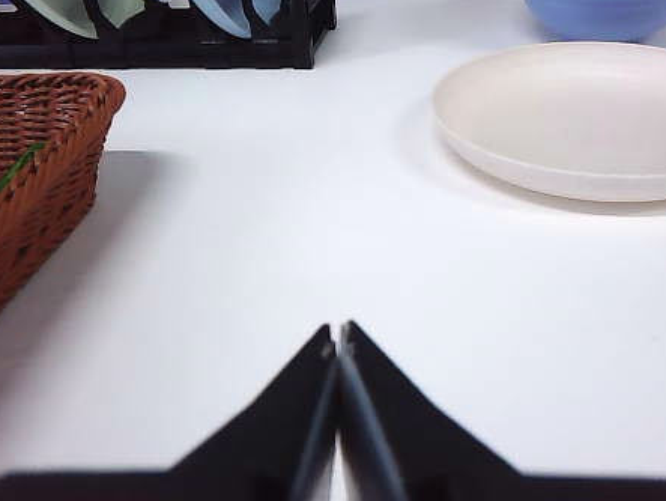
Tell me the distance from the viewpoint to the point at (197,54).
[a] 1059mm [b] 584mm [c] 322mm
b
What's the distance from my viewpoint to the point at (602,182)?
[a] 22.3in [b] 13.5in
b
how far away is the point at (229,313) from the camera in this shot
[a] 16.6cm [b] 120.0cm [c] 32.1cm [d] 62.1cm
c
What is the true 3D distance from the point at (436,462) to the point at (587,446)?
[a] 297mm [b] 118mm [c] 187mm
c
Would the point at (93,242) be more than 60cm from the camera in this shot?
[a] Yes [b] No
b
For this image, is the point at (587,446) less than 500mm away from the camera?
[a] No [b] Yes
b
